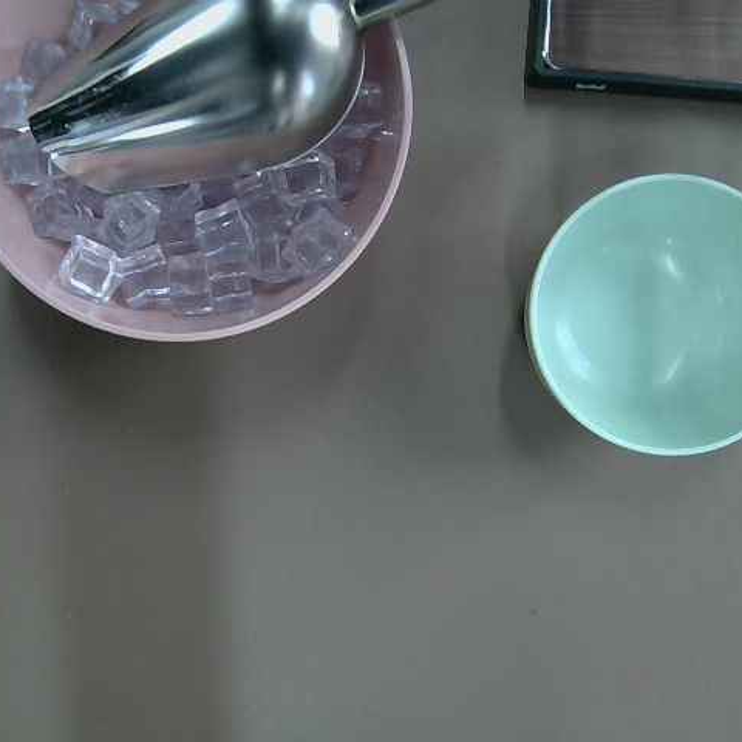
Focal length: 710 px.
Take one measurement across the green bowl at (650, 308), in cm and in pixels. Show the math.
True size ~ 13.2 cm
Opposite edges: (650, 176), (650, 452)
Size in pixels = 452 - 176 = 276 px
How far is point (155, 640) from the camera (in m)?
0.393
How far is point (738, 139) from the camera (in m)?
0.394
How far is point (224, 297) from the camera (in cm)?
34.7
